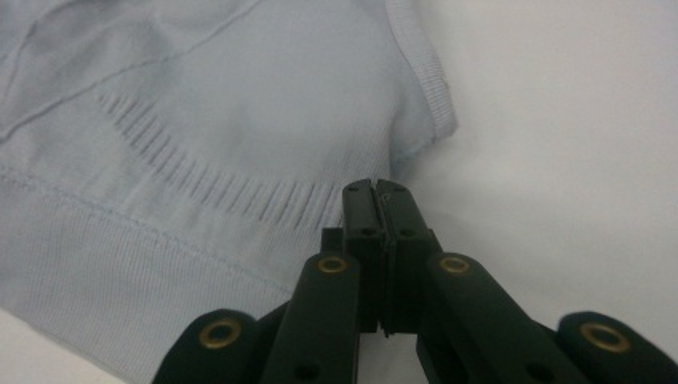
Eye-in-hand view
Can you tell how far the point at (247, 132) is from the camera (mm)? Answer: 175 mm.
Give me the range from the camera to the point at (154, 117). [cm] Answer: 18.5 cm.
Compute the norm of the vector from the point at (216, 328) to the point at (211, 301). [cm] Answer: 7.6 cm.
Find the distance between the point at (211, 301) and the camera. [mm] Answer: 130 mm.
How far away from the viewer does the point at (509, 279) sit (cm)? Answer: 13.0 cm.
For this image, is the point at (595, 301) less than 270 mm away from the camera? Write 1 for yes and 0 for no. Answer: 1
